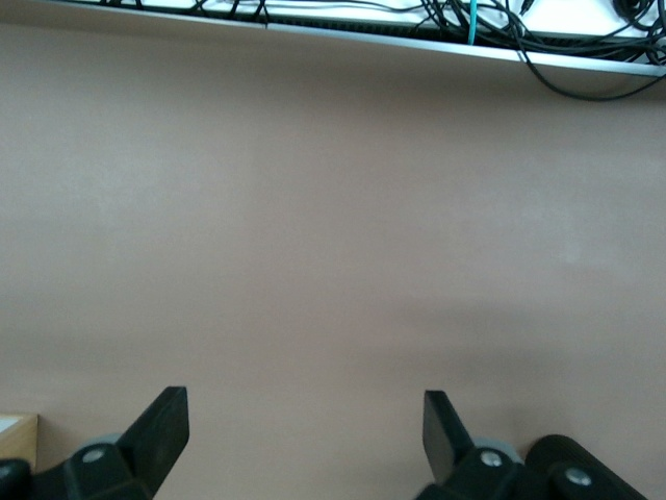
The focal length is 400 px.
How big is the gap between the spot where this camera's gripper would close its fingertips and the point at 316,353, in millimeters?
415

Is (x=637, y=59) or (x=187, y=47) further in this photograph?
(x=637, y=59)

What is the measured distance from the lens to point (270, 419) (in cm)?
57.0

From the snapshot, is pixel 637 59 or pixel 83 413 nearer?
pixel 83 413

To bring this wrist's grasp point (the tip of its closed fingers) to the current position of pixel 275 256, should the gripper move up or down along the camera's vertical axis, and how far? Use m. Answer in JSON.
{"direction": "up", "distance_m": 0.053}

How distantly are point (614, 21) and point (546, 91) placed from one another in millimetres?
140

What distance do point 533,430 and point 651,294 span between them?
0.272 meters

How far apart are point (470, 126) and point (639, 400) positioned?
48.7 centimetres

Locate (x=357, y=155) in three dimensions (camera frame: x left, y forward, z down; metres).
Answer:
(-0.030, 0.561, -0.133)

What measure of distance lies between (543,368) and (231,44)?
0.642 meters

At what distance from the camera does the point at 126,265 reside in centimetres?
54.7

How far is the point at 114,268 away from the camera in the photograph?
54.7 centimetres

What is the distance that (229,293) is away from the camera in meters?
0.558

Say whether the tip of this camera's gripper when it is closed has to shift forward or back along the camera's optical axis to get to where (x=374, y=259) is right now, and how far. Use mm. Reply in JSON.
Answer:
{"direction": "forward", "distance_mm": 405}

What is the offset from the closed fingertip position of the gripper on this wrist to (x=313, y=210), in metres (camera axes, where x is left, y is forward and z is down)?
(0.020, 0.397, -0.116)

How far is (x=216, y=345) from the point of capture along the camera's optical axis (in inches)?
22.06

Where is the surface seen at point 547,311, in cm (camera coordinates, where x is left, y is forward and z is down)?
(-31.3, 59.0, 8.9)

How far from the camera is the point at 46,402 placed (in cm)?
54.9

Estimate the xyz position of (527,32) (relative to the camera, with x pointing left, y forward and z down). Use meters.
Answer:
(-0.272, 0.567, -0.311)

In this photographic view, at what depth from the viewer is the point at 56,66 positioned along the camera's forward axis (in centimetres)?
53.0

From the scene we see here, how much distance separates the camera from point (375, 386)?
1.895 feet

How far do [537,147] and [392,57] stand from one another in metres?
0.244

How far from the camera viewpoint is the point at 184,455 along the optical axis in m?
0.564

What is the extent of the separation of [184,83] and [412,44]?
0.316 m
